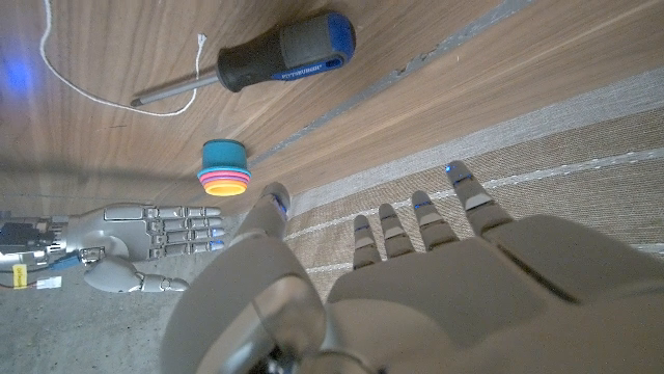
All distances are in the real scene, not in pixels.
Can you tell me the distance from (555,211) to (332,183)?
0.433m

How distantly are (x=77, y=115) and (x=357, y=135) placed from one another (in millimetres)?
331

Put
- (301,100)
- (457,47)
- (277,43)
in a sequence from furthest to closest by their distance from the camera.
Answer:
(301,100) → (457,47) → (277,43)

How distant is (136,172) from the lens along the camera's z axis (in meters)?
0.405

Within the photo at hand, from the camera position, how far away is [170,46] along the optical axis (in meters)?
0.176

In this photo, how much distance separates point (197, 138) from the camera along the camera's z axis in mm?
316

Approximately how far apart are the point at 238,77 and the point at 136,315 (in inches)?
32.65

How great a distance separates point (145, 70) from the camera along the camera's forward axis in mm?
194

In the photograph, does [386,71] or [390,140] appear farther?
[390,140]

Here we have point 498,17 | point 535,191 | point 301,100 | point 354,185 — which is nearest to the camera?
point 498,17

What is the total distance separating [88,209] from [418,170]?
808mm

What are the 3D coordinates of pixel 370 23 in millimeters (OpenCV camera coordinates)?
(30, -125, 180)

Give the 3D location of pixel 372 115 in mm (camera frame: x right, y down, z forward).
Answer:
(55, -104, 315)

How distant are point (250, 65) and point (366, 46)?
10.0 centimetres

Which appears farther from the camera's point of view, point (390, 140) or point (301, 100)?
point (390, 140)

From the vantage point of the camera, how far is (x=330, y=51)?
0.530 feet

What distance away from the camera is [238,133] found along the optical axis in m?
0.316

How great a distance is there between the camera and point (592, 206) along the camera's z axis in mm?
316

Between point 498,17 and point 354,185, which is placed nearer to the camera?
point 498,17

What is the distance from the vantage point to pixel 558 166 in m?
0.339

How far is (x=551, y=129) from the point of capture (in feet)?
1.136

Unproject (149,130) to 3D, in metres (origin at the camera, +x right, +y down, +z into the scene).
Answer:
(-0.224, -0.076, 0.282)

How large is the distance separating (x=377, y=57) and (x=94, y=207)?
0.742 meters
